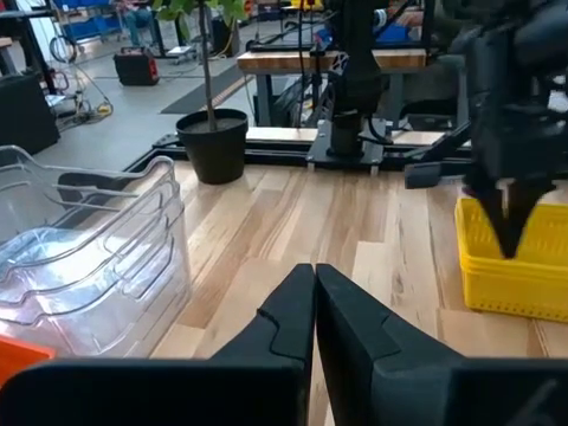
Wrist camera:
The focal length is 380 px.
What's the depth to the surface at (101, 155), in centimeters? 317.1 centimeters
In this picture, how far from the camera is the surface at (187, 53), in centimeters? 586.8 centimeters
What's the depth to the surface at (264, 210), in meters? 0.596 meters
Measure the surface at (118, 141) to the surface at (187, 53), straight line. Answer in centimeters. 302.9 centimeters
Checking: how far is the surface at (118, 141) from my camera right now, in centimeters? 342.8 centimeters
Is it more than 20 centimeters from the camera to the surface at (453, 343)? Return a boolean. true
